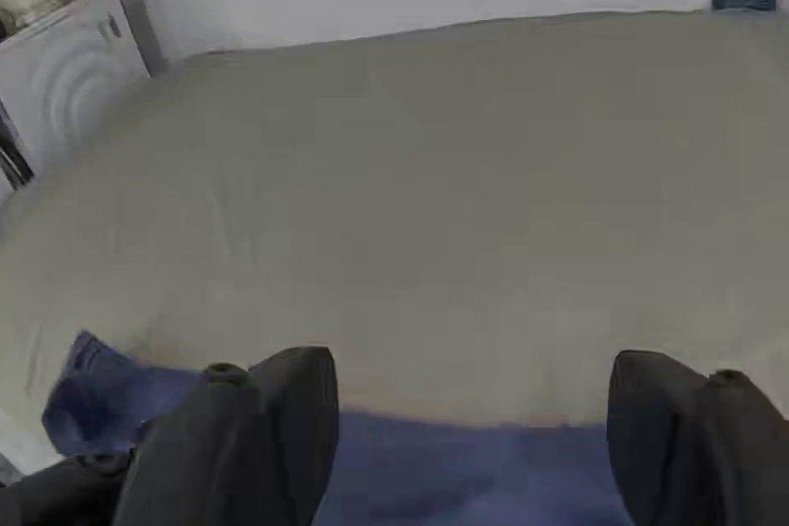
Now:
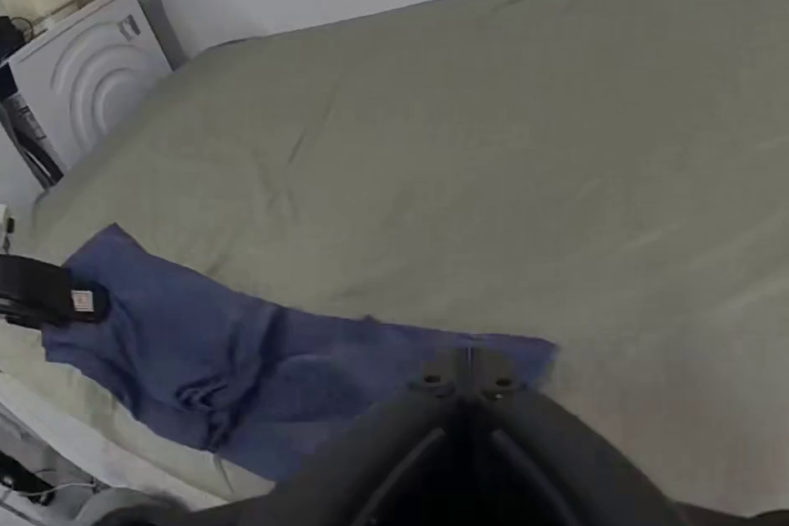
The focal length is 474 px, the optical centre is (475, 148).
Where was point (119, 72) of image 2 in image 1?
[97, 74]
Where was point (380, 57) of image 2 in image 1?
[355, 88]
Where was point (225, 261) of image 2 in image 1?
[184, 295]
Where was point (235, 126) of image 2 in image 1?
[205, 148]
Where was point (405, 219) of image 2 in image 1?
[363, 271]
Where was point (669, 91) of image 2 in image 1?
[638, 155]
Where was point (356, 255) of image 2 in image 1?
[312, 305]
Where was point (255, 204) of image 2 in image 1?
[217, 238]
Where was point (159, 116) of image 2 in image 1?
[132, 126]
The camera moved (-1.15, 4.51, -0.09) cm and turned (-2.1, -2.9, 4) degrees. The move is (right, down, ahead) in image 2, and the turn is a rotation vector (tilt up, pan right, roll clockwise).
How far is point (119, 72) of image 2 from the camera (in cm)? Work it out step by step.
Match in image 1: (97, 74)
Lens distortion: too large to triangulate
Estimated depth ≈ 122.8 cm
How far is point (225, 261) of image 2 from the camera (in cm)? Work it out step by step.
Match in image 1: (184, 295)
Lens distortion: too large to triangulate
Estimated depth ≈ 50.5 cm
